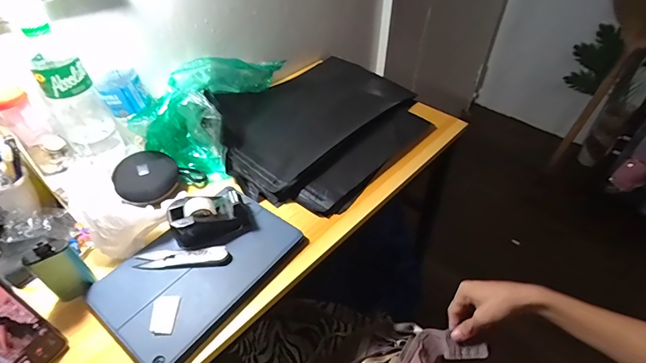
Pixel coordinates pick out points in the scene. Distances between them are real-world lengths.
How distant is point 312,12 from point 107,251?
61.4cm

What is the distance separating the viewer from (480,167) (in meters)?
1.646

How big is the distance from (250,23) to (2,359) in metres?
0.607

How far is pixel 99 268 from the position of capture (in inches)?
19.24

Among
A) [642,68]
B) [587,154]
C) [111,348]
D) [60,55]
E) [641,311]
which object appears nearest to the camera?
[111,348]

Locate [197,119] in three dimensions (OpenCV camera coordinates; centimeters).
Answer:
(-19.8, -9.8, 58.3)

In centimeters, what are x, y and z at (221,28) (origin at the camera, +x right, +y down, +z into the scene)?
(-18.0, -27.2, 65.8)

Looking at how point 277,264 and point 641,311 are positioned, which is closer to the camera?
point 277,264

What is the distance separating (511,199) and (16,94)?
1.662m

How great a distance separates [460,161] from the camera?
1703 millimetres

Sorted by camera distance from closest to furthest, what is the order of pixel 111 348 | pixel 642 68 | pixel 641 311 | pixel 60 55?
pixel 111 348
pixel 60 55
pixel 641 311
pixel 642 68

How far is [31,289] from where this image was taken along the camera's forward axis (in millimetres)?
474

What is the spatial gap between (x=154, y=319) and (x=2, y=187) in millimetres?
254

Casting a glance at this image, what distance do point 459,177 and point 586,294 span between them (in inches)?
25.37

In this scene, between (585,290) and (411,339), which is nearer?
(411,339)

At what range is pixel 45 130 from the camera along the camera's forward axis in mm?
505

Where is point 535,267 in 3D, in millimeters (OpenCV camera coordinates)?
(763, 308, 1327)

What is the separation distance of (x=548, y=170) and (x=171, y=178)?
5.021 ft

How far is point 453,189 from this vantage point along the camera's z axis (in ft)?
5.593

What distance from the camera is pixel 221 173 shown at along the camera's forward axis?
604 millimetres

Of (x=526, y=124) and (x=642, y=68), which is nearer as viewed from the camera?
(x=642, y=68)

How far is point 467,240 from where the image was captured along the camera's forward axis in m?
1.372

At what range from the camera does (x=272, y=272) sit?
1.619 feet
